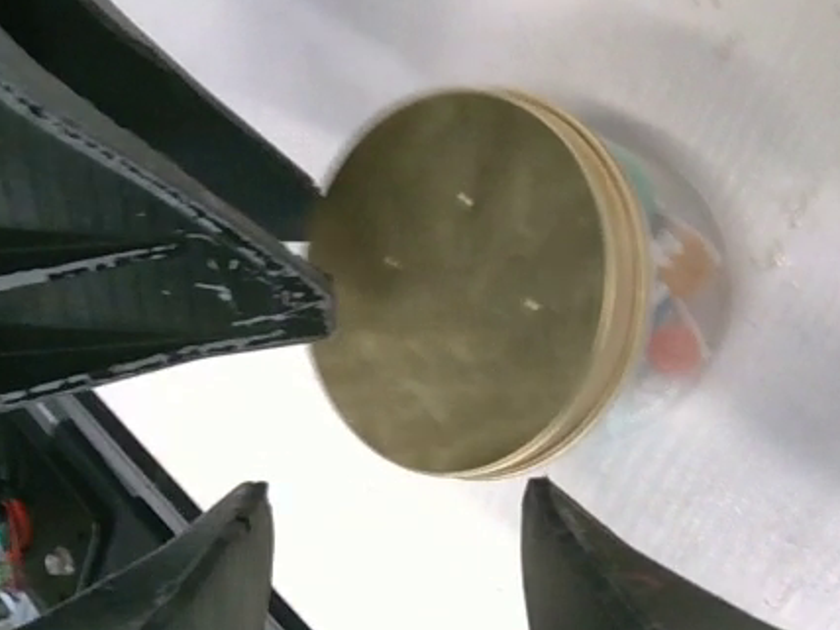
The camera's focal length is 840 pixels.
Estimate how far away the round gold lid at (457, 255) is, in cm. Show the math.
Real span ~ 7.9 cm
Opposite edges: (457, 93), (457, 473)
Span in pixels = 473 - 93 = 380 px
Depth = focal length * real span / span in pixels = 840 * 7.9 / 380 = 17.5 cm
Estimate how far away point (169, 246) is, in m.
0.159
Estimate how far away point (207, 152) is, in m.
0.211
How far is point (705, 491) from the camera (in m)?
0.214
